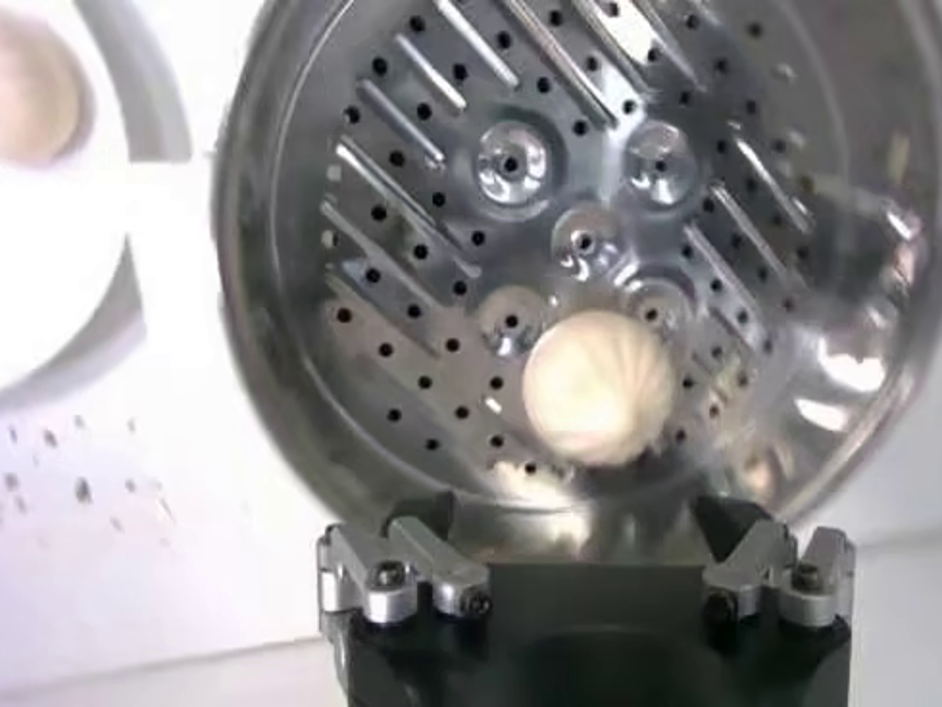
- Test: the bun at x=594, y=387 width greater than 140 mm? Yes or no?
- No.
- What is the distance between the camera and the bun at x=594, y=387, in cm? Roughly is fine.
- ~29 cm.
